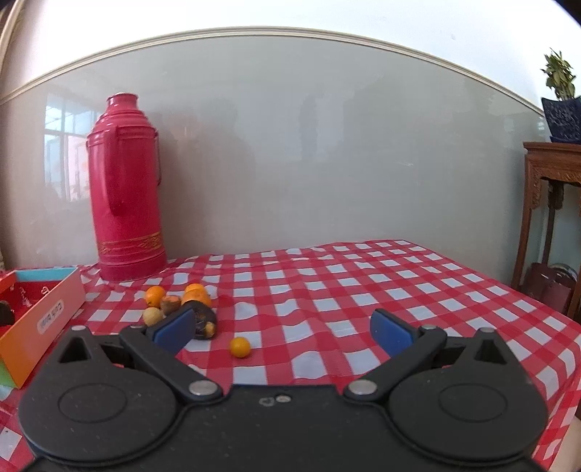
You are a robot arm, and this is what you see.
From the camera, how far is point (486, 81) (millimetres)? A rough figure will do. 596 mm
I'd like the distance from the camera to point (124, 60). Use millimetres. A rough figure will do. 452 mm
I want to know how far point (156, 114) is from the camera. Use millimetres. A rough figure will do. 505 mm
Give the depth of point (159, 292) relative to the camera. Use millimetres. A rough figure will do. 338 mm
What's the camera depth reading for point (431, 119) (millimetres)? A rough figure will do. 607 mm
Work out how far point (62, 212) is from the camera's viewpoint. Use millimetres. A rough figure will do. 508 mm
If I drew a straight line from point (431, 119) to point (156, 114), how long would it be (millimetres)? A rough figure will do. 705 mm
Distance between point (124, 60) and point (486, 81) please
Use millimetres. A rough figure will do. 1100 mm
